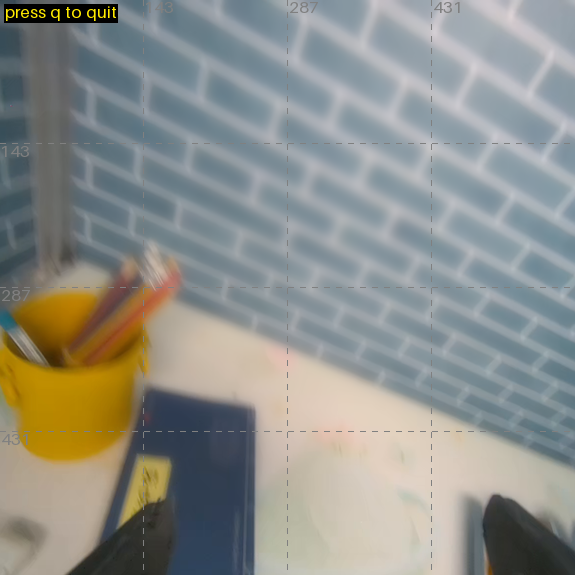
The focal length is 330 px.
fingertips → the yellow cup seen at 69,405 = 27 centimetres
